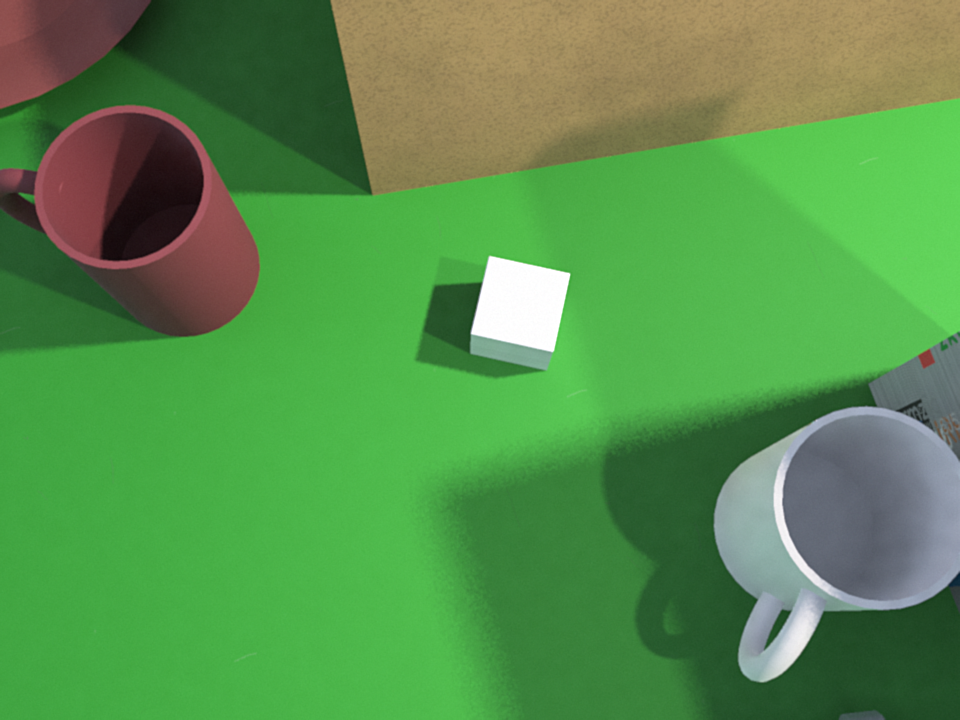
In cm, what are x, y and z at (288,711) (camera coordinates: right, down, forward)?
(-8.3, 15.2, 44.9)

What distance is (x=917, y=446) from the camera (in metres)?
0.40

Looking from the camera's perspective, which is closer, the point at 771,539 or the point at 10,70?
the point at 771,539

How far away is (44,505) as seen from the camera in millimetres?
469

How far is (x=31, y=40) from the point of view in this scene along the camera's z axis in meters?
0.52

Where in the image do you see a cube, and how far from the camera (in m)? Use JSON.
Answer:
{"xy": [518, 313], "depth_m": 0.456}

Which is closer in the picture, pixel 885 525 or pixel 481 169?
pixel 885 525

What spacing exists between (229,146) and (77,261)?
137mm

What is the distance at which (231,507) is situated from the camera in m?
0.47

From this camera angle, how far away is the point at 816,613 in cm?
38.2

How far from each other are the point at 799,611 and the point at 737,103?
234mm

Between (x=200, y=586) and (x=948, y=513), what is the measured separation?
0.31m

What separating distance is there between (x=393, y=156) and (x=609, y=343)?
133mm

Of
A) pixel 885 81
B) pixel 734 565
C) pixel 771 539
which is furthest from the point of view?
pixel 885 81

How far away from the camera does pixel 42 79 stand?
0.50 meters

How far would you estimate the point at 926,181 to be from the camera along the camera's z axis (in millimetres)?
514

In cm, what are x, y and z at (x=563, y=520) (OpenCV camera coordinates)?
(3.8, 7.3, 47.1)

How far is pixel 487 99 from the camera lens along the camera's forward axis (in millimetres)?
434
